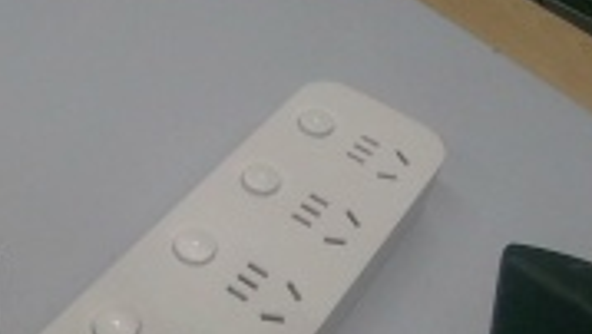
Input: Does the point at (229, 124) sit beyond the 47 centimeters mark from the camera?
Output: nope
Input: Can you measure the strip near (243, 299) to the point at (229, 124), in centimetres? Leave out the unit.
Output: 12.7
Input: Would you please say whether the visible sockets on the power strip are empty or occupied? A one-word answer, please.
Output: Empty
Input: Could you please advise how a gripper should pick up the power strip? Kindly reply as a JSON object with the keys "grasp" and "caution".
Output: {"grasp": "Hold it across its narrow width by the two long sides and lift gently.", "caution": "Avoid pressing the round buttons or putting anything into the socket slots."}
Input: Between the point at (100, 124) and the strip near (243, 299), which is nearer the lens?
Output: strip near (243, 299)
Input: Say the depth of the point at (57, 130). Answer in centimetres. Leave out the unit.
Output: 31.7
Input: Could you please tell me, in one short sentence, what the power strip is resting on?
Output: The power strip is resting on a flat, pale grey surface.
